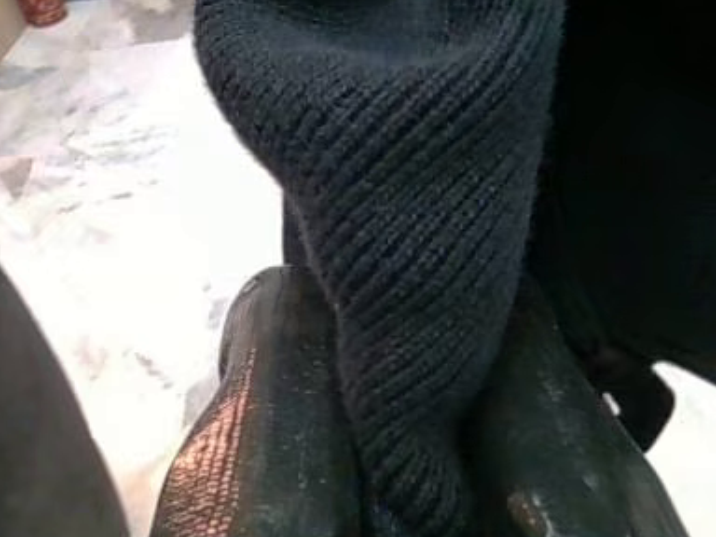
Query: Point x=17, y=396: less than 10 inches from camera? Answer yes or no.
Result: no
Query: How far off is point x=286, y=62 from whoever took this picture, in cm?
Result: Around 6.4 centimetres.
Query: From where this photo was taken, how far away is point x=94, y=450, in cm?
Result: That's 79.2 centimetres.
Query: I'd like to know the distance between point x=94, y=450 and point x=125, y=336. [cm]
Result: My estimate is 31.5 centimetres.
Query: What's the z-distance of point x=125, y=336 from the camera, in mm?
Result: Somewhere near 1087 millimetres.
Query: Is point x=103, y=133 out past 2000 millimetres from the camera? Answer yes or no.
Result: no
